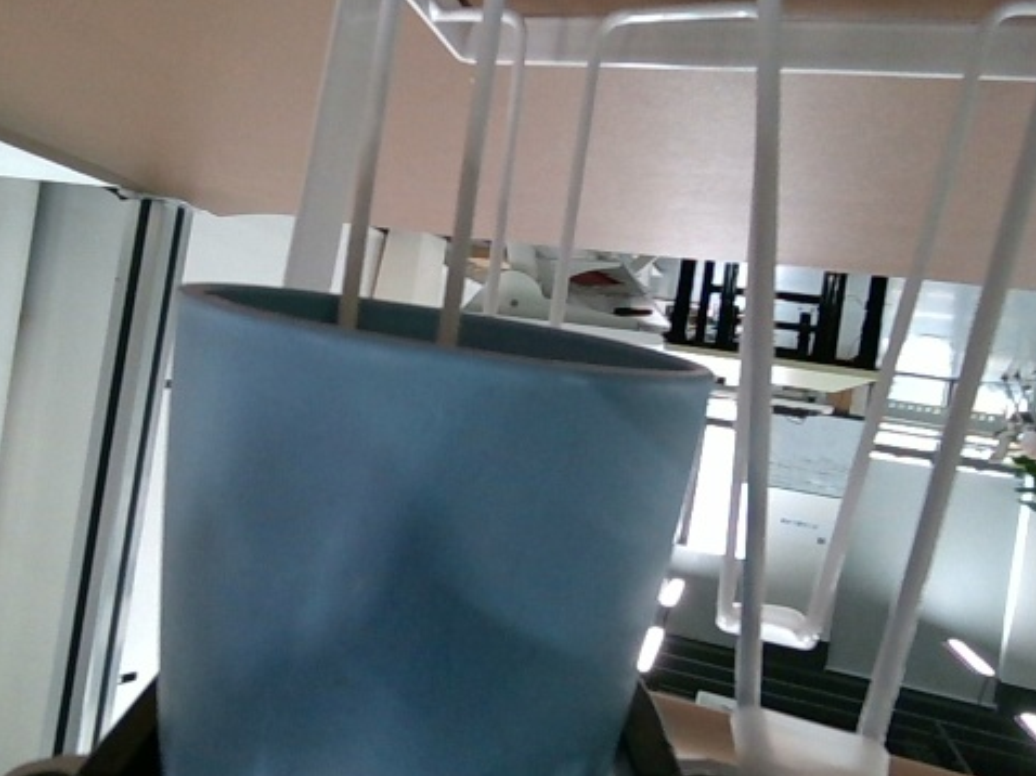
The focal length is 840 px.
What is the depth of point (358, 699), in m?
0.093
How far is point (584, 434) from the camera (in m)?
0.089
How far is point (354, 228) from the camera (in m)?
0.144
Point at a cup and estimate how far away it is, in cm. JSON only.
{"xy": [404, 579], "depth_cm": 9.0}
